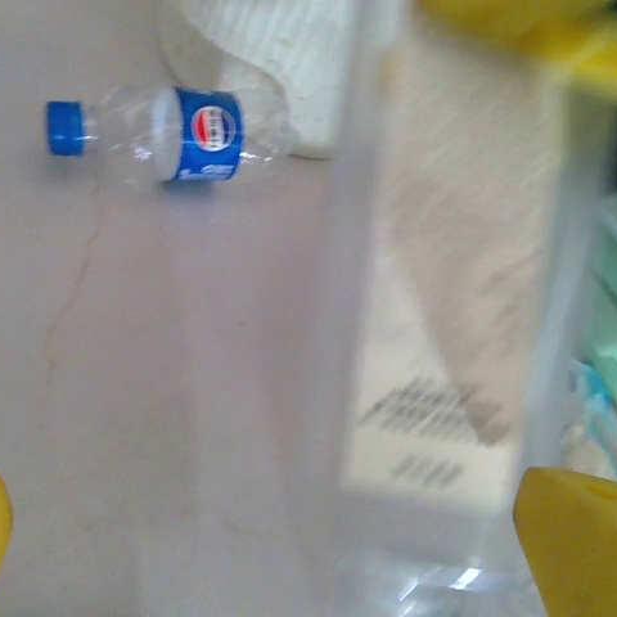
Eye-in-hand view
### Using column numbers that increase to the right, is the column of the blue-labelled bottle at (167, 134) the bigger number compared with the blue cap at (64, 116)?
yes

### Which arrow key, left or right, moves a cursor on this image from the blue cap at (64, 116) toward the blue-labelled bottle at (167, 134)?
right

